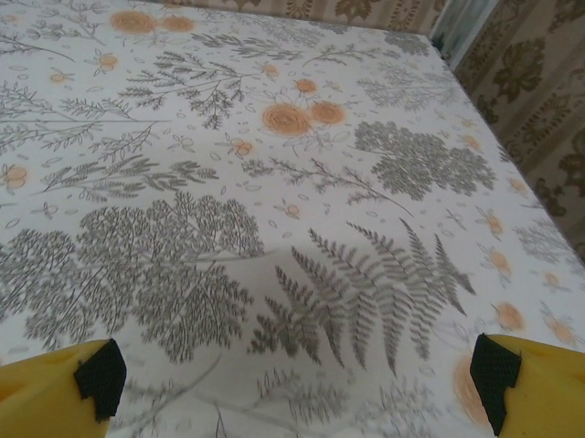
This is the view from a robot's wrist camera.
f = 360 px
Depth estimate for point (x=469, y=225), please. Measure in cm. 27.6 cm
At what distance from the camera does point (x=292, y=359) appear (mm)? 191 mm
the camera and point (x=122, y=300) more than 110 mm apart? Yes
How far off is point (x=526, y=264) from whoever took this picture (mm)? 265 mm
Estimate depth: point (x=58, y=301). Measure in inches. 7.2 in
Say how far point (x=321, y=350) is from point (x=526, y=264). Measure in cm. 17.7 cm
